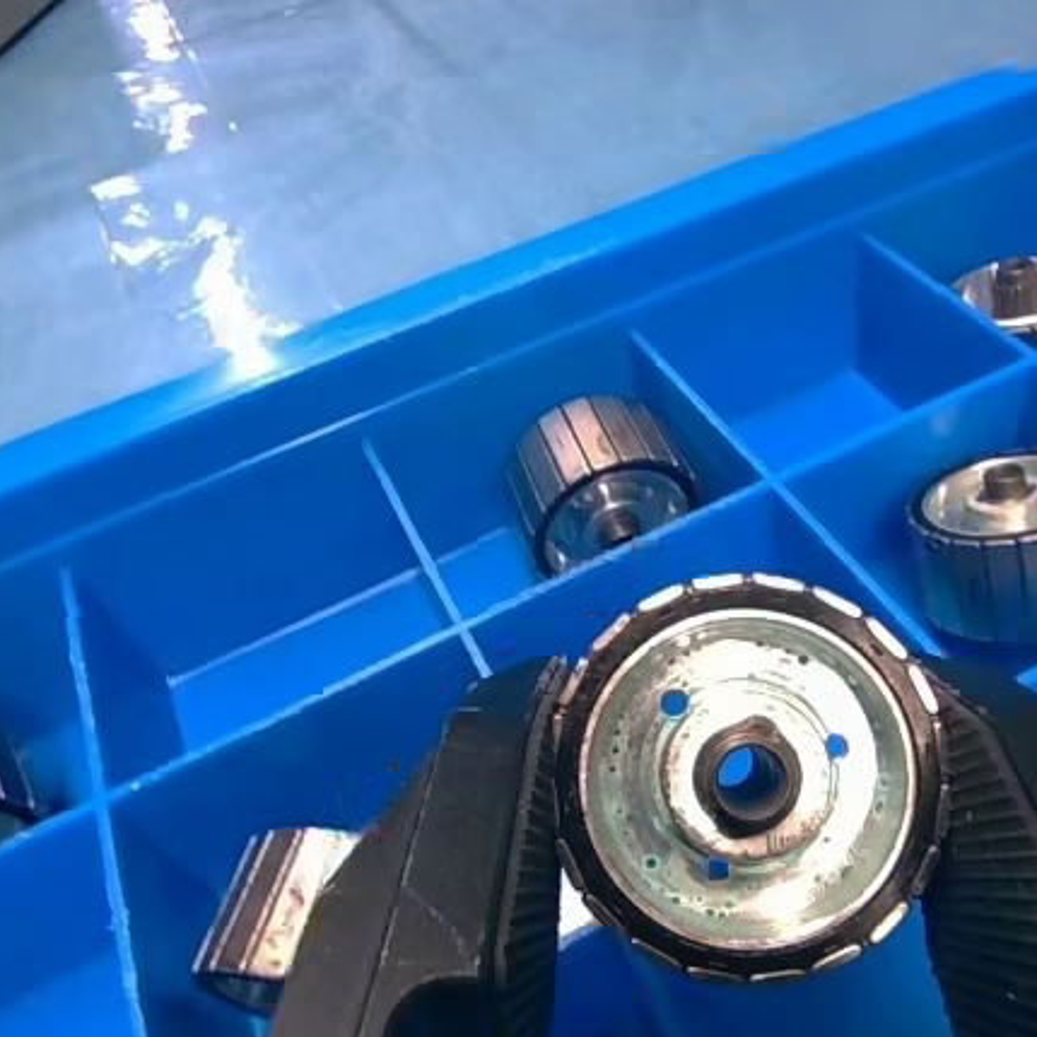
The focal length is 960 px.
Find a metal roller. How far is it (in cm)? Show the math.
Pixel: (596, 471)
Edges: (519, 508), (669, 438)
Apparent size = √((669 − 519)² + (508 − 438)²) = 166 px
Real size ≈ 2.9 cm
Distance from the camera = focal length × real size ÷ apparent size = 960 × 2.9 ÷ 166 = 16.8 cm
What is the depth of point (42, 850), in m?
0.125
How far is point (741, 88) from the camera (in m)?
0.344
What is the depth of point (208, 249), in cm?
31.6
